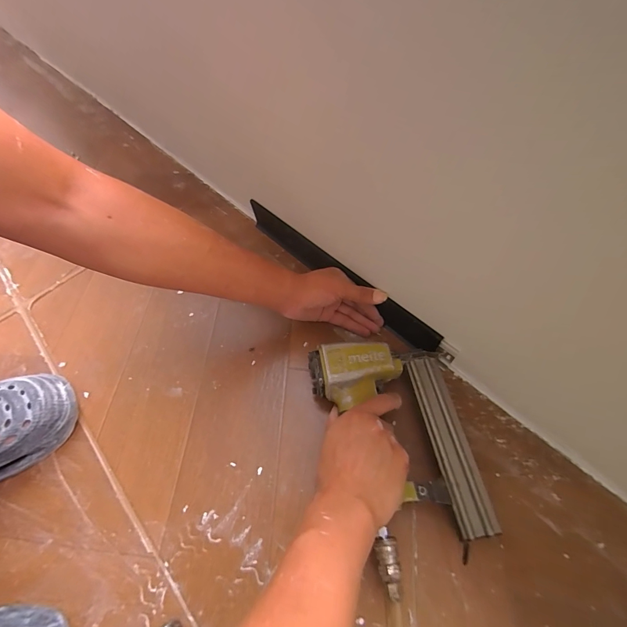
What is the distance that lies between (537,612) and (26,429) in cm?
59.3

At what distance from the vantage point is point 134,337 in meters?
0.518

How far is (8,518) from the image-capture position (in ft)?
1.292

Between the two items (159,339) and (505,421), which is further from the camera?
(159,339)

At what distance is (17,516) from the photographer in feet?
1.295

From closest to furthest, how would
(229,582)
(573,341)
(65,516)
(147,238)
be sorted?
(147,238) → (229,582) → (65,516) → (573,341)

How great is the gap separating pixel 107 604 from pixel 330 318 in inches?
16.30

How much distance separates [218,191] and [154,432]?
1.598ft

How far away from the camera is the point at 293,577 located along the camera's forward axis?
22.5 cm

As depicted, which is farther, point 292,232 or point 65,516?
point 292,232

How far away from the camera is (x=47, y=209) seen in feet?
0.873

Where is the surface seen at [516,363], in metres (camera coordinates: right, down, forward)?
(0.404, 0.100, 0.646)

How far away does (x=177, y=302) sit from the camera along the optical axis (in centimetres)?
54.3

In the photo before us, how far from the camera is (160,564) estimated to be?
1.182 feet

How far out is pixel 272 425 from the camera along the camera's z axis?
43.5cm

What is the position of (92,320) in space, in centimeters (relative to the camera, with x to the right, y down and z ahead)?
(-36.8, 1.2, 54.1)

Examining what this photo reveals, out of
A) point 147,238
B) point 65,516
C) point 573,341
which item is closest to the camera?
point 147,238

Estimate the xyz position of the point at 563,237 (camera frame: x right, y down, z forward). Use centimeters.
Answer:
(36.4, -11.0, 47.4)

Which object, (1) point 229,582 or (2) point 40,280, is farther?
(2) point 40,280

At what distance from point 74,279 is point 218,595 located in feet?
1.770

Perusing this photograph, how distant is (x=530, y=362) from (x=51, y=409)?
78.3 cm

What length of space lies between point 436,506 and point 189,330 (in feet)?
1.367

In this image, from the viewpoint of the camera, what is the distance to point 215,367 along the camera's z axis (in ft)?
1.569
